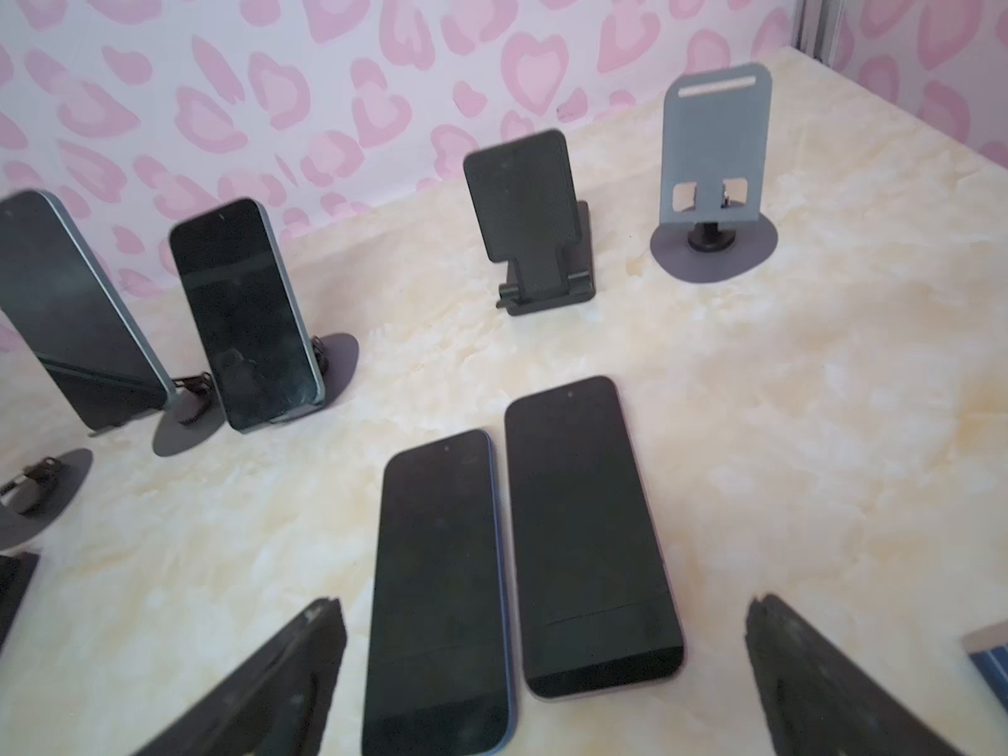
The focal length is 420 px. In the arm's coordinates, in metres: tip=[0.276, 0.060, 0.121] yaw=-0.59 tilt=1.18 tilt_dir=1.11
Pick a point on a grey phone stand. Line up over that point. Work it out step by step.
Grey phone stand: at (715, 243)
Spot straight below the gripper: (616, 681)
Error right in the picture: about 0.101 m
Error up in the picture: about 0.241 m
Picture right, in the arm's axes = (cos(yaw), sin(yaw)) = (cos(-0.59), sin(-0.59)) = (0.831, -0.556)
Picture up, in the arm's axes = (-sin(yaw), cos(yaw)) = (0.556, 0.831)
Move = error right * picture right + error up * picture up = 0.101 * (0.831, -0.556) + 0.241 * (0.556, 0.831) = (0.218, 0.144) m
New position = tip + move = (0.276, 0.060) + (0.218, 0.144) = (0.494, 0.204) m
Distance to move = sqrt(0.218^2 + 0.144^2) = 0.261 m
Already lined up (within 0.02 m)? 0.261 >= 0.02, so no
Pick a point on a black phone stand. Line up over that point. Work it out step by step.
Black phone stand: at (534, 222)
Spot straight below the gripper: (616, 681)
Error right in the picture: about -0.017 m
Error up in the picture: about 0.240 m
Picture right, in the arm's axes = (cos(yaw), sin(yaw)) = (cos(-0.59), sin(-0.59)) = (0.831, -0.556)
Picture up, in the arm's axes = (-sin(yaw), cos(yaw)) = (0.556, 0.831)
Move = error right * picture right + error up * picture up = -0.017 * (0.831, -0.556) + 0.240 * (0.556, 0.831) = (0.119, 0.209) m
New position = tip + move = (0.276, 0.060) + (0.119, 0.209) = (0.395, 0.269) m
Distance to move = sqrt(0.119^2 + 0.209^2) = 0.241 m
Already lined up (within 0.02 m)? 0.241 >= 0.02, so no
